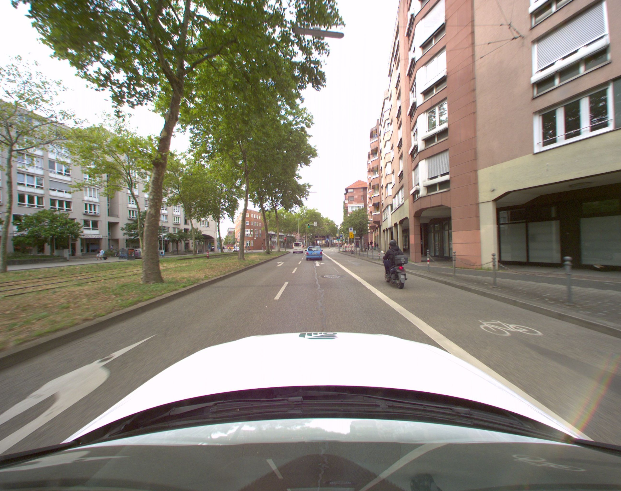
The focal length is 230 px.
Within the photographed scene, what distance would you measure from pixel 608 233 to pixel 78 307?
57.3ft

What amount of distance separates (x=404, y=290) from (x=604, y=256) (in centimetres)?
898

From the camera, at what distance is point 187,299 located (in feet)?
21.4

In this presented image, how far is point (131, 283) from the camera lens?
806 cm

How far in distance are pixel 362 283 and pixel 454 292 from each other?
3.05 metres

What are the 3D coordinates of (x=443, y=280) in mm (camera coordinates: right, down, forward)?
(4922, 1386, 8894)

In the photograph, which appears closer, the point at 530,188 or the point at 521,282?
the point at 521,282

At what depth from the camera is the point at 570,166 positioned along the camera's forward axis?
8.09m

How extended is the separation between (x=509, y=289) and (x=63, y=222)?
143ft

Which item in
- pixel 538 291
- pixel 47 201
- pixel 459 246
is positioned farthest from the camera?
pixel 47 201

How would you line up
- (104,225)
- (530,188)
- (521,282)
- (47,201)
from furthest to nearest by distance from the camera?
(104,225) → (47,201) → (530,188) → (521,282)

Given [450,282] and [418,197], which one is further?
[418,197]

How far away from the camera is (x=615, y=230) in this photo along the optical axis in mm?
9022

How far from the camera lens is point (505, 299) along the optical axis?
6.01m

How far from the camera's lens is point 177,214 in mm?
57258

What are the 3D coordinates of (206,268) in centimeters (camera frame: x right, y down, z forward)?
(-635, 142, 1356)

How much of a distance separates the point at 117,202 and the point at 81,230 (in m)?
8.18

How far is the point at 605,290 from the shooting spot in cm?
612

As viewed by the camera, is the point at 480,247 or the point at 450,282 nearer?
the point at 450,282

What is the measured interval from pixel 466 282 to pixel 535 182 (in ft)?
16.5

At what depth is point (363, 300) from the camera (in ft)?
20.9

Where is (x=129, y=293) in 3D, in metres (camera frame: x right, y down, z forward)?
(-5.18, 1.35, 6.47)

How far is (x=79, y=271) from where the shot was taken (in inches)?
578
